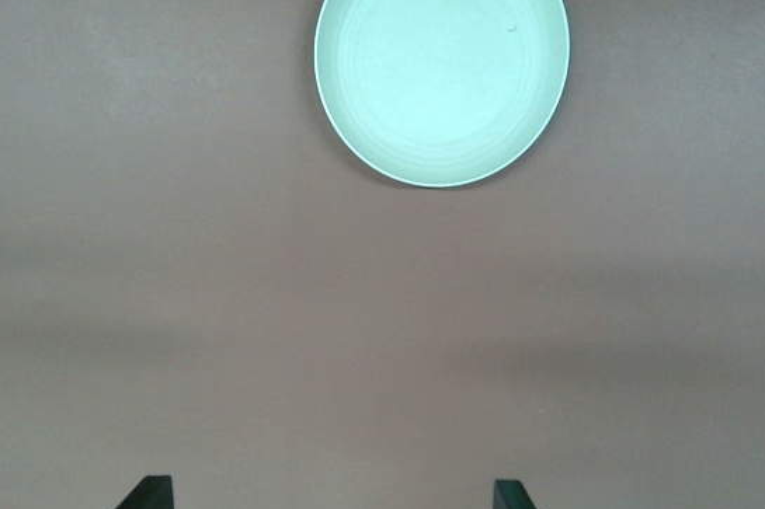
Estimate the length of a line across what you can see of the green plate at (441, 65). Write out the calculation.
True size ~ 22.8 cm
Edge pixels: (313, 72), (567, 72)
Size in pixels = 567 - 313 = 254 px
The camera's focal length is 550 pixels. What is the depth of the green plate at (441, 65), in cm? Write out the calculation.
Distance = focal length * true size / size in pixels = 550 * 22.8 / 254 = 49.4 cm
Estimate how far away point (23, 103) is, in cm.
52.5
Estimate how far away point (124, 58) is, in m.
0.511
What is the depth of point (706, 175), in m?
0.511
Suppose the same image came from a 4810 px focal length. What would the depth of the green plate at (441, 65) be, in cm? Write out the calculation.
Distance = focal length * true size / size in pixels = 4810 * 22.8 / 254 = 431.8 cm
